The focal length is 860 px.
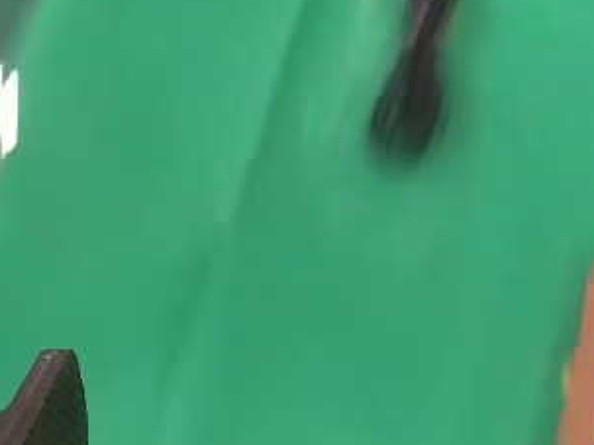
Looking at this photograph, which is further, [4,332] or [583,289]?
[583,289]

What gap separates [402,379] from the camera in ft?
1.57

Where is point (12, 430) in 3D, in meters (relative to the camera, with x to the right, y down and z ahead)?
(-0.040, 0.029, 0.117)

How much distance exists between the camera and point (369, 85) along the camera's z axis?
53.2 cm

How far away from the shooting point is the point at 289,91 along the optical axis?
0.51 metres

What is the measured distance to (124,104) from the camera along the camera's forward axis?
1.535 ft

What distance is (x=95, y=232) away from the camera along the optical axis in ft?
1.44

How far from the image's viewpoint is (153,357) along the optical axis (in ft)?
1.41

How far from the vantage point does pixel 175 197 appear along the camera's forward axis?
462mm

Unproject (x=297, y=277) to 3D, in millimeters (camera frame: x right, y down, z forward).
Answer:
(0, 31, 473)

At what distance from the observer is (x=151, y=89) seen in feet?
1.56

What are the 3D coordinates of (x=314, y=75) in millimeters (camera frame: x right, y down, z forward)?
(10, -85, 519)

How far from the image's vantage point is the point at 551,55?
59.6 cm

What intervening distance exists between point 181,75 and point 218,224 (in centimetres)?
8.7

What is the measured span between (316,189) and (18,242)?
6.60 inches

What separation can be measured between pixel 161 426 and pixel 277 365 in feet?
0.23

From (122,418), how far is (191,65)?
20.0 centimetres

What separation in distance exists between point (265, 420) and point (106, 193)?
0.473 feet
